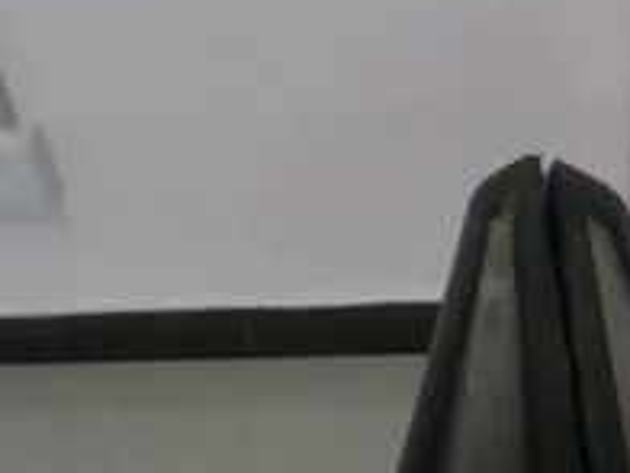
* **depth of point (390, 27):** 79.1 cm
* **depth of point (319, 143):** 87.0 cm
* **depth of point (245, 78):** 83.3 cm
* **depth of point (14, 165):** 88.2 cm
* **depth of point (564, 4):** 76.3 cm
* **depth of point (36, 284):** 100.5 cm
